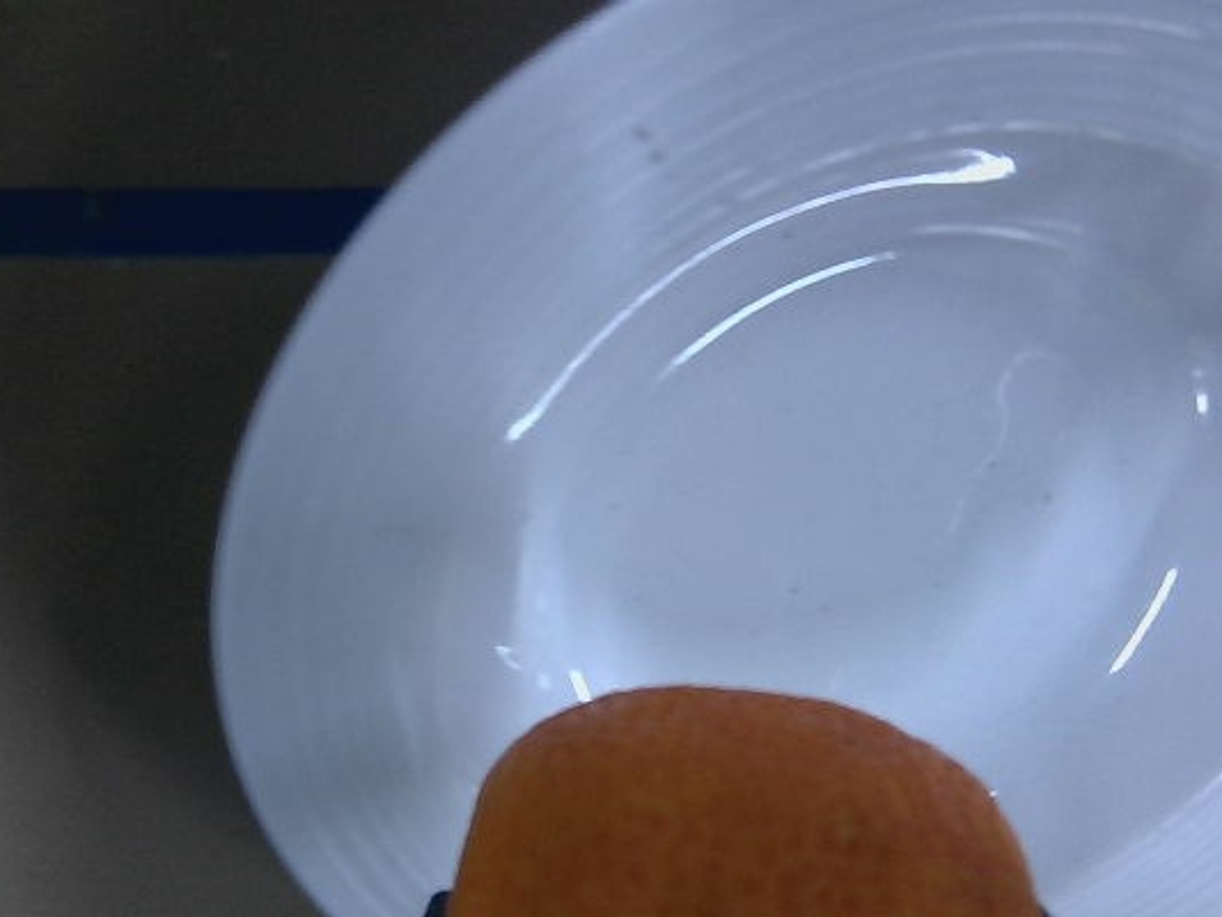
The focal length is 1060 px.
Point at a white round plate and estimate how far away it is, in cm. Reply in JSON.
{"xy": [886, 356], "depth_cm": 15.5}
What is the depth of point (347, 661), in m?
0.15
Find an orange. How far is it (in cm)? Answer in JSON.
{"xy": [732, 895], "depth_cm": 10.9}
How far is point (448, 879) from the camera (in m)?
0.17
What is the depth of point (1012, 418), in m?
0.17
